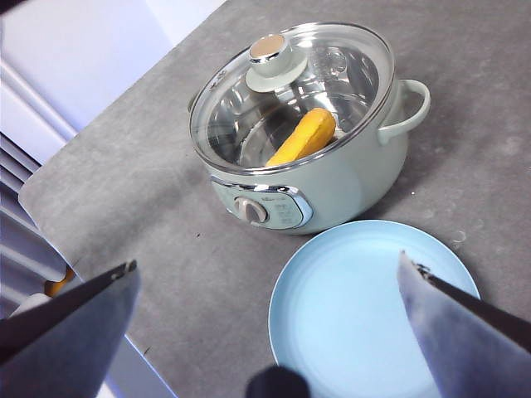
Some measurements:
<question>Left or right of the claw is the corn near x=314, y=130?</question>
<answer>right</answer>
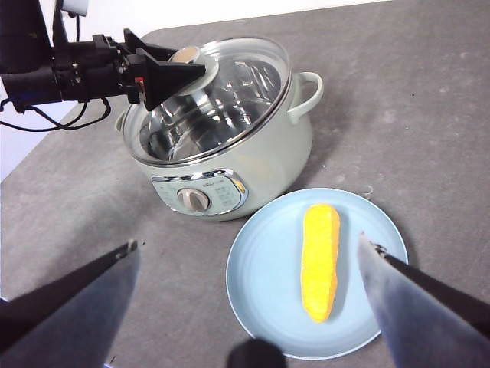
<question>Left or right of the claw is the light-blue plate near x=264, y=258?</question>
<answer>right</answer>
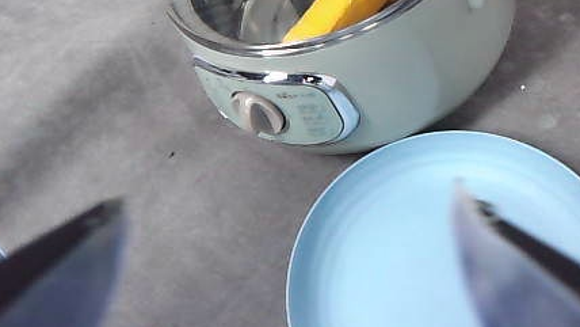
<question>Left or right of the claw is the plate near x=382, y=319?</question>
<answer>right</answer>
